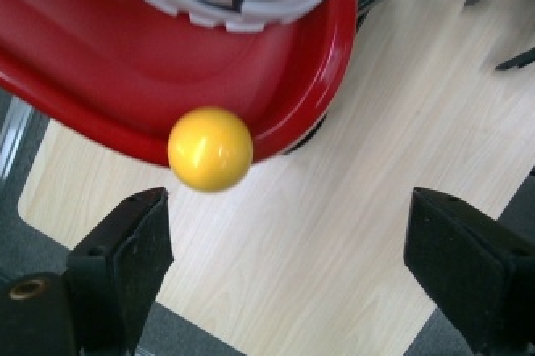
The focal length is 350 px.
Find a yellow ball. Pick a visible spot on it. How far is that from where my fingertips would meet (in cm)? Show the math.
Where the fingertips would meet: at (283, 210), depth ≈ 11.4 cm
Yellow ball: at (210, 149), depth ≈ 11.6 cm
Forward = object depth - fingertip depth = 11.6 - 11.4 = 0.2 cm
Right of the fingertips ≈ -2.4 cm
Down from the fingertips ≈ -2.0 cm
Straight-line distance = √(forward² + right² + down²) = √(0.2² + (-2.4)² + (-2.0)²) = 3.1 cm
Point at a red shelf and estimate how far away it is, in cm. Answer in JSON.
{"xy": [71, 66], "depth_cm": 13.2}
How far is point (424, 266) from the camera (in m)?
0.091
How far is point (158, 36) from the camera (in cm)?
14.2
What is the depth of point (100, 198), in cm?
50.3
